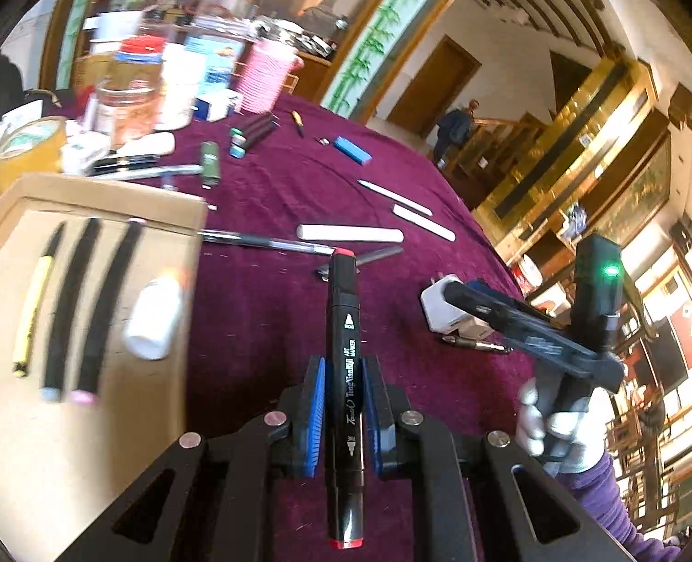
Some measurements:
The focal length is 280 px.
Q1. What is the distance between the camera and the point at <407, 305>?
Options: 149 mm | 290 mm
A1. 290 mm

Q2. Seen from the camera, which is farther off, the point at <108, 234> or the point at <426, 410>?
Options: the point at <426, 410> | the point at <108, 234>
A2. the point at <426, 410>

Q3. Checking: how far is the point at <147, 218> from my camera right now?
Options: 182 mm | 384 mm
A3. 182 mm

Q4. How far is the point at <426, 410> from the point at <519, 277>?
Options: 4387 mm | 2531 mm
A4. 2531 mm

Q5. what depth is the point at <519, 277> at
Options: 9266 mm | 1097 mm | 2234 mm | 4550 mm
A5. 2234 mm

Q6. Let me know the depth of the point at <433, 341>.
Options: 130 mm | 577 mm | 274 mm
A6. 274 mm

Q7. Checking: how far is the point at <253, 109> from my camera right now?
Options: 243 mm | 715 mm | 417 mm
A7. 417 mm

